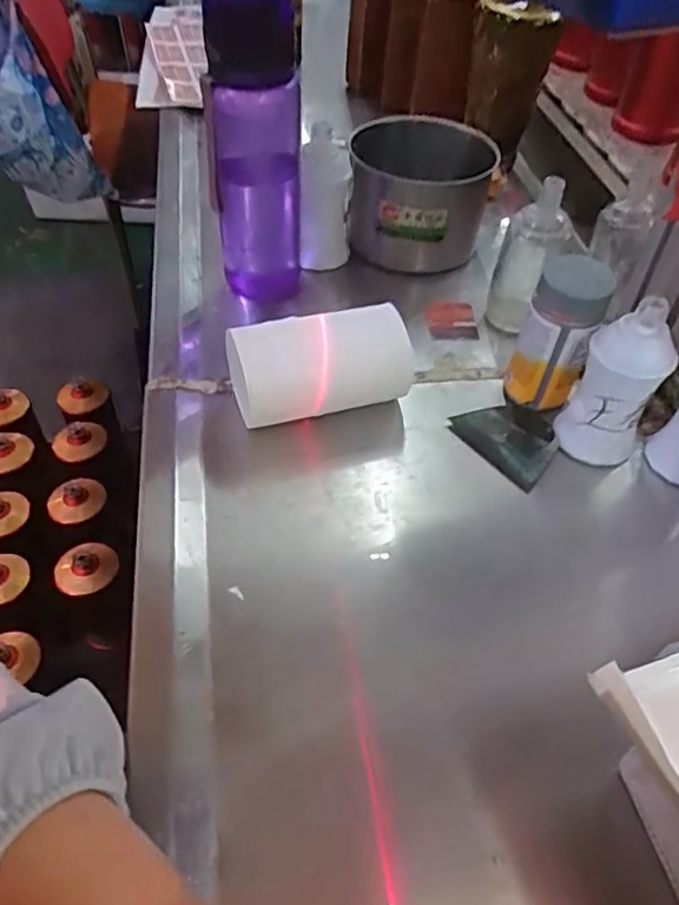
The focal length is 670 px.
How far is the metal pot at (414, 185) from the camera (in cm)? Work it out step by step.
Endpoints: (422, 115), (422, 276)
Physical span ≈ 15.6 cm
Span in the image = 276 - 115 = 161 px
Distance from the camera = focal length × physical span / span in the image = 670 × 15.6 / 161 = 64.9 cm
